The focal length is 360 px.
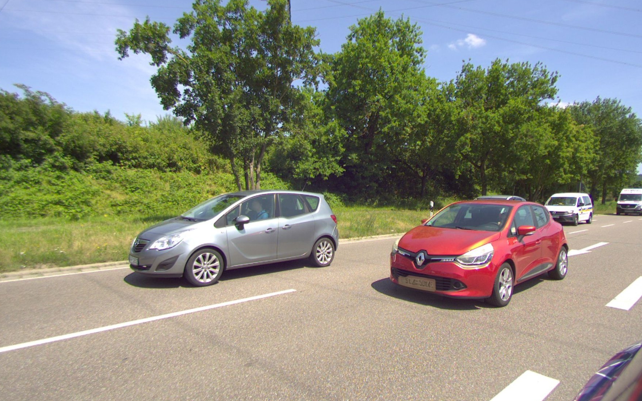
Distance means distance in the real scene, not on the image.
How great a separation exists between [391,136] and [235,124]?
18.7 m

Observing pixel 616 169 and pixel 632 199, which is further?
pixel 616 169

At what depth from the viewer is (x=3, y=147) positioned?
1624 centimetres

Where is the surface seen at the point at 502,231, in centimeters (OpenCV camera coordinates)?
(264, 43, 527)

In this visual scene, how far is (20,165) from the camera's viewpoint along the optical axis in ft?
52.1

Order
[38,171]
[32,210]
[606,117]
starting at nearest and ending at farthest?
[32,210] → [38,171] → [606,117]

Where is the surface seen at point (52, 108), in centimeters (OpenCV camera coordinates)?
(-1246, -410, 1657)

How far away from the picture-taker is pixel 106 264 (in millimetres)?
7585

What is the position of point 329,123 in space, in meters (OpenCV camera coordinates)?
(0.58, -5.01, 24.45)

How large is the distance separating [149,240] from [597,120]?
55981 mm

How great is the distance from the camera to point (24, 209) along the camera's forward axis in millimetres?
13191

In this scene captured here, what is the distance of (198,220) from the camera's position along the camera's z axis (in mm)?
6272

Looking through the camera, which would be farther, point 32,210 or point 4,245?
point 32,210

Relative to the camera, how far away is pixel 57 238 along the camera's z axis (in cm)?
826

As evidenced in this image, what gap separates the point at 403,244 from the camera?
5561 mm

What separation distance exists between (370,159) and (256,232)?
24403 mm

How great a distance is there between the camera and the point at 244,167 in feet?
42.4

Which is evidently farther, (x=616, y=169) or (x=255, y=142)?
(x=616, y=169)

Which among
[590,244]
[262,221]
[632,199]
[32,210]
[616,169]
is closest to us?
[262,221]

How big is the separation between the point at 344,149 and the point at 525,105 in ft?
36.8

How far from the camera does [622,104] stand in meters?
43.9

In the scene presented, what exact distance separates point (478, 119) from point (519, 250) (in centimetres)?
1899

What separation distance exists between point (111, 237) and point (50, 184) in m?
9.82
